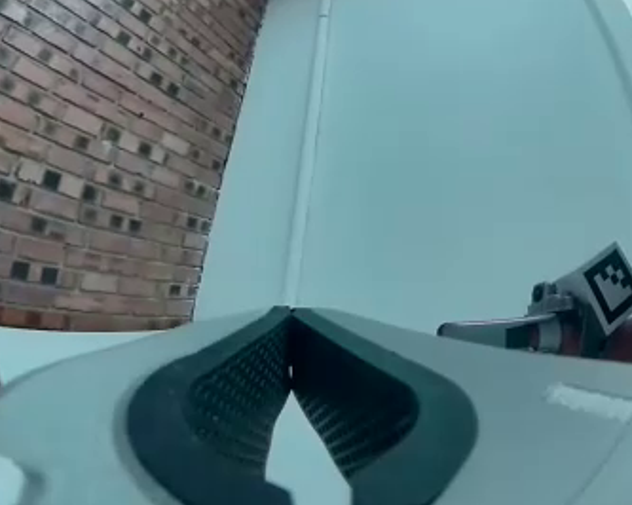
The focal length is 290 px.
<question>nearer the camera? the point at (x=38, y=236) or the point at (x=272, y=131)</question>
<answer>the point at (x=38, y=236)</answer>
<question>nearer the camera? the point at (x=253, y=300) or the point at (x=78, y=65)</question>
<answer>the point at (x=78, y=65)</answer>
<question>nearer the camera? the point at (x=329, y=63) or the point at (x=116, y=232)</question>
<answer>the point at (x=116, y=232)</answer>
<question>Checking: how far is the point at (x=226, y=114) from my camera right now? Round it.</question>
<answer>about 99 centimetres</answer>
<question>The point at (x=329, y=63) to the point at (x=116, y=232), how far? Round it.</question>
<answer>about 90 centimetres</answer>
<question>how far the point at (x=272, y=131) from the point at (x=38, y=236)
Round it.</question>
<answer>about 79 centimetres</answer>
